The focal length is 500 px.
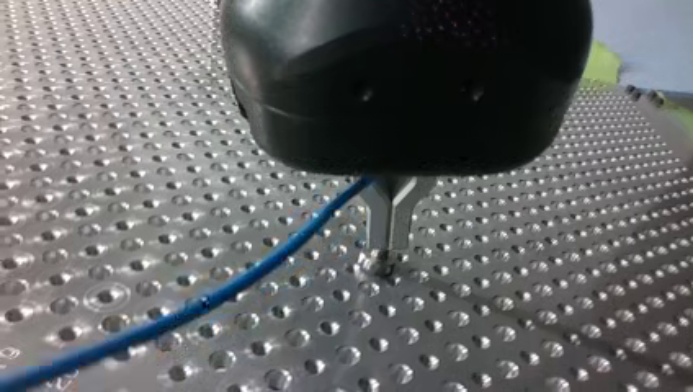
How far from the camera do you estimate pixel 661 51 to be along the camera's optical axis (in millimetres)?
744

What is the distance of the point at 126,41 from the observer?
0.42 metres

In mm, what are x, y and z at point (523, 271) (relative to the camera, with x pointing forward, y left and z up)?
(255, -88, -31)

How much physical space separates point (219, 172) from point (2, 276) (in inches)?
4.58

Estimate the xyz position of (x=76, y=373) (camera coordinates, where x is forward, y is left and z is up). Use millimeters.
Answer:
(155, 86, -50)

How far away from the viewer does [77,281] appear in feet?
0.61

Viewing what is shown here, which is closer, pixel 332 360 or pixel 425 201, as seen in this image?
pixel 332 360

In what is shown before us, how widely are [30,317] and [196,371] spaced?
0.06 metres

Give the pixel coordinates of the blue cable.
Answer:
(205, 301)

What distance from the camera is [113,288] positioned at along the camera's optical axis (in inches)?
7.35

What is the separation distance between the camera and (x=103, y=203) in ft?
0.75

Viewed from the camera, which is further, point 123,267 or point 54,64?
point 54,64

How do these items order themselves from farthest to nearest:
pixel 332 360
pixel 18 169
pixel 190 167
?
pixel 190 167
pixel 18 169
pixel 332 360

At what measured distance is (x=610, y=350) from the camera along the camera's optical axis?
0.709ft

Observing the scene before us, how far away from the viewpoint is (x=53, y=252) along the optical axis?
19.7cm

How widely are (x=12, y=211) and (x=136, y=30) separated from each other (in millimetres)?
292

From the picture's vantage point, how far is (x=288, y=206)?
25.8 cm

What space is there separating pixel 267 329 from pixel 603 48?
71.9 centimetres
